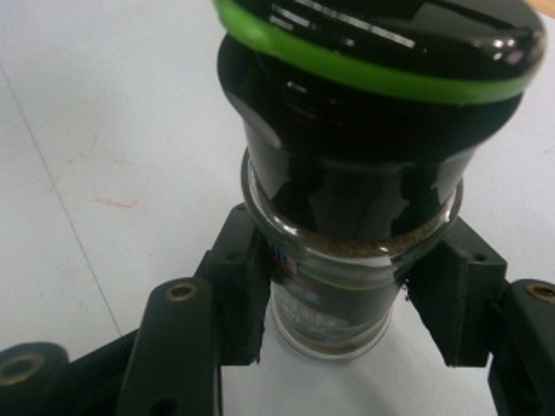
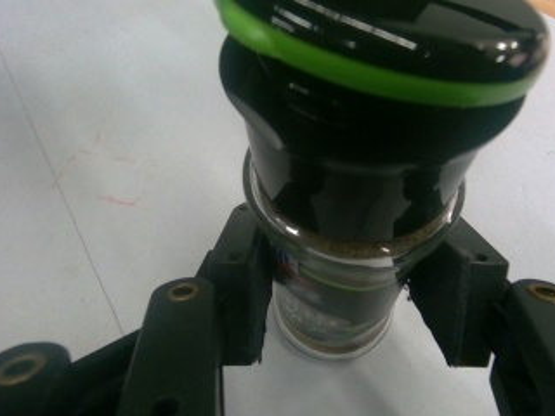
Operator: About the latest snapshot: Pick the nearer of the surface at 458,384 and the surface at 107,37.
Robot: The nearer one is the surface at 458,384.
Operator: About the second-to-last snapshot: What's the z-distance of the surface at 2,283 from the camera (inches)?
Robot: Roughly 5.9in.
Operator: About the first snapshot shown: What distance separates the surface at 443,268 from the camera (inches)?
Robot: Estimated at 3.0in.
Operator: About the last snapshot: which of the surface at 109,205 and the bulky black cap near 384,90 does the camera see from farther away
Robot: Farther: the surface at 109,205
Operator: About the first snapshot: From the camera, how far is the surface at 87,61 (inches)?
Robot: I'd estimate 9.0in.
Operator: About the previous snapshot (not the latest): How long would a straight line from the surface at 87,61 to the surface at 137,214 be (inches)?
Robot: Best guess: 4.8in.
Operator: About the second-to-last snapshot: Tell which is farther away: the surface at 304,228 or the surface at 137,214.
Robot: The surface at 137,214, it's more distant.
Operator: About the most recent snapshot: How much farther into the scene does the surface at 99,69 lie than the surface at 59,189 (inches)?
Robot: By about 1.9in.
